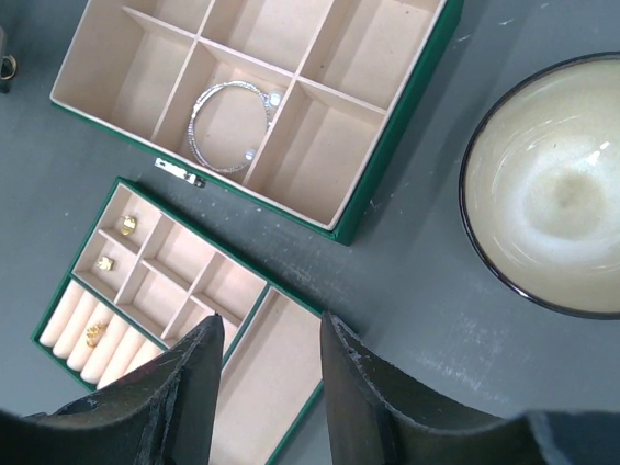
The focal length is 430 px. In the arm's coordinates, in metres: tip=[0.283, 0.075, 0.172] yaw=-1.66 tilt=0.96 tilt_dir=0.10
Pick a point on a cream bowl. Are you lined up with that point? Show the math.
Cream bowl: at (556, 177)
Where the gripper would land if lowered straight down: (333, 309)
Error right in the picture ≈ 0.138 m
Error up in the picture ≈ 0.082 m
Picture right, in the arm's axes = (cos(yaw), sin(yaw)) = (cos(-1.66), sin(-1.66)) = (-0.089, -0.996)
Picture up, in the arm's axes = (-sin(yaw), cos(yaw)) = (0.996, -0.089)
Move = error right · picture right + error up · picture up = 0.138 · (-0.089, -0.996) + 0.082 · (0.996, -0.089) = (0.069, -0.145) m
Target = tip + move = (0.283, 0.075) + (0.069, -0.145) = (0.352, -0.070) m
Length of the move = √(0.069² + (-0.145)²) = 0.161 m
Lined up (within 0.02 m)? 0.161 ≥ 0.02, so no
